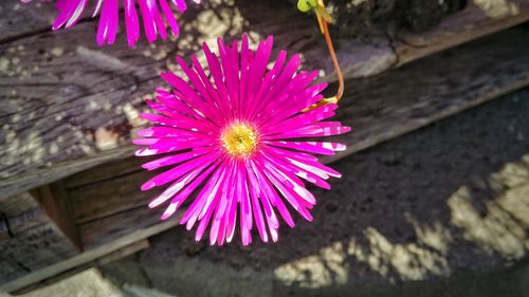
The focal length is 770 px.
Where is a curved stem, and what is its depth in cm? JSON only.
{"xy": [333, 60], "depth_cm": 16.6}
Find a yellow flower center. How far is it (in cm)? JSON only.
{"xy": [239, 140], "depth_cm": 18.9}
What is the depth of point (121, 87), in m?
0.186
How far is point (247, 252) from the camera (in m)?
0.241
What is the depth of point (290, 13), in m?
0.196
